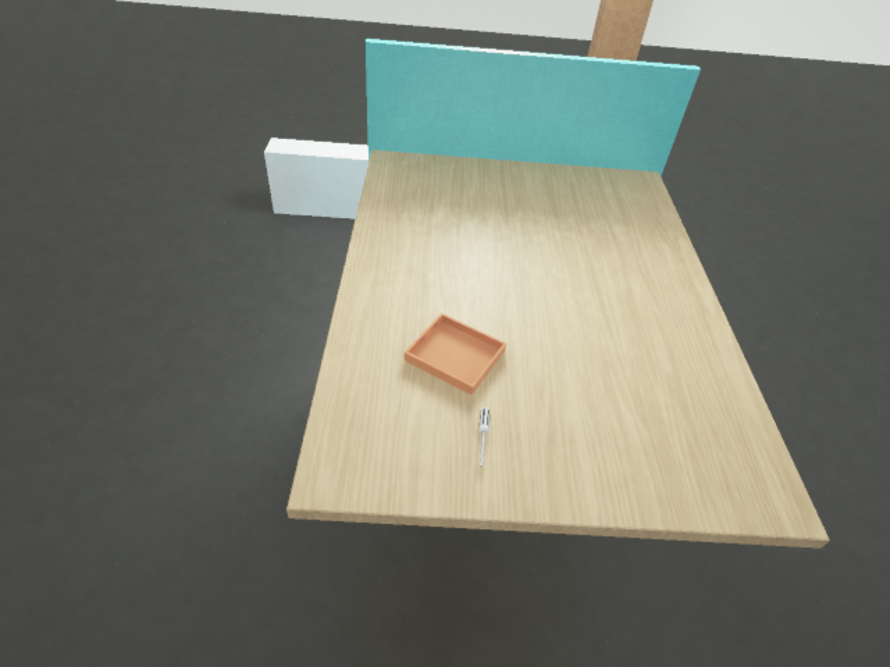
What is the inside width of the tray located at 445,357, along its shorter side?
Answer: 12 cm
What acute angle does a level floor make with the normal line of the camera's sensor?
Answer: 45 degrees
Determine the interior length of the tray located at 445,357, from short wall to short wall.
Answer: 14 cm
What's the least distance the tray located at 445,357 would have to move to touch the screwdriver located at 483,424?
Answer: 4 cm
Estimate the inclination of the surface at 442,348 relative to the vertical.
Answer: 90 degrees
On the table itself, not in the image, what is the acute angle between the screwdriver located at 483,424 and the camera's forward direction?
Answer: 2 degrees
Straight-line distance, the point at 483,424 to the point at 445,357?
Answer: 17 cm
